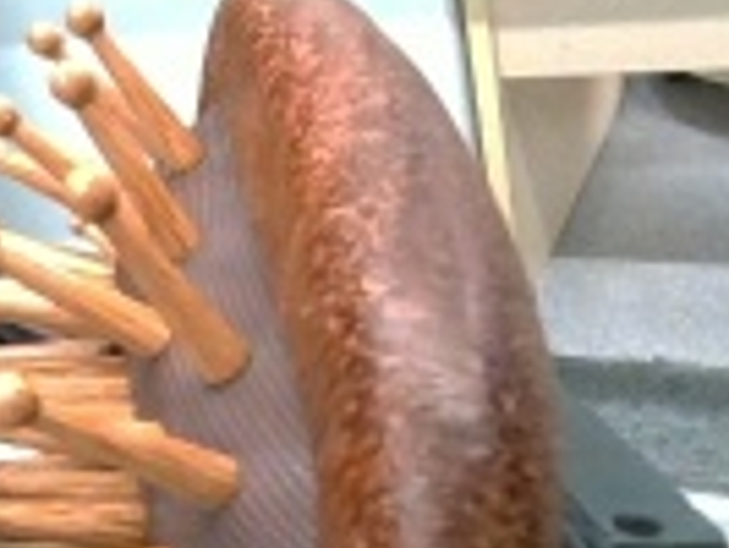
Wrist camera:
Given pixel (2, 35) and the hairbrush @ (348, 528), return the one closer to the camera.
The hairbrush @ (348, 528).
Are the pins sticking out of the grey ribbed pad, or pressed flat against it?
The pins are sticking out of the pad.
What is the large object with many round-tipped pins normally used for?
It is normally used for brushing and detangling hair.
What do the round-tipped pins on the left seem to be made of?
They seem to be made of wood.
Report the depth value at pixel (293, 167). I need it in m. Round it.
~0.08 metres.
